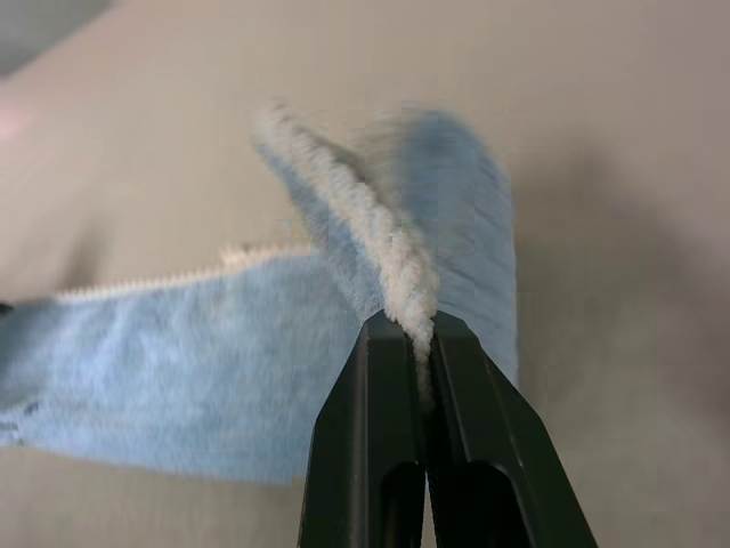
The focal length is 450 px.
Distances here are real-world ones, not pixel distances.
Going straight from pixel (40,388) to pixel (537,392) covers 290 millimeters.
For pixel (40,388) versus pixel (464,428), closer to the camera is pixel (464,428).
Relative to the camera, pixel (83,524) sits at a depth of 229 millimeters.
Relative to the camera, pixel (509,443) sits at a depth of 61 millimeters.
